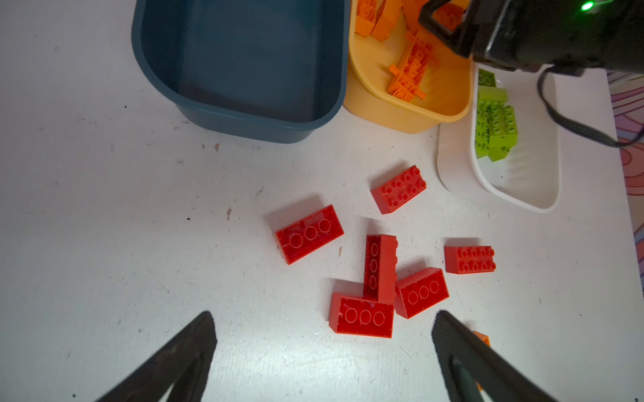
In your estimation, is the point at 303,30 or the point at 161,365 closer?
the point at 161,365

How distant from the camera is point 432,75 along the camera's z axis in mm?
326

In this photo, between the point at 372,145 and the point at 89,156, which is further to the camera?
the point at 372,145

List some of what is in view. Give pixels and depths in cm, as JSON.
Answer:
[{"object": "green bricks", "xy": [495, 122], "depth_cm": 33.0}]

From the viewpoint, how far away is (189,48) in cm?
22.7

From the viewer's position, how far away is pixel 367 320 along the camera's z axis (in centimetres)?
22.8

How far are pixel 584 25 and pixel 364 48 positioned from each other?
8.28 inches

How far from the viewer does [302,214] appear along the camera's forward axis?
245mm

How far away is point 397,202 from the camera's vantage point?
260 mm

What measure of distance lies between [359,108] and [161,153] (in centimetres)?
20.8

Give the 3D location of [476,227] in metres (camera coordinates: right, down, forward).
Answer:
(0.221, 0.042, 0.327)

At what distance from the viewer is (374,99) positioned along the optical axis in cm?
23.4

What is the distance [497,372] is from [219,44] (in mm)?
311

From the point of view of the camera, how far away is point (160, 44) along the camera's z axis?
0.18 meters

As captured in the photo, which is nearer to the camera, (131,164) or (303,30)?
(131,164)

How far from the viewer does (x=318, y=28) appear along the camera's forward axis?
0.922 feet

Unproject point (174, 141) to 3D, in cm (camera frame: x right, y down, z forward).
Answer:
(-14.3, -5.0, 21.5)
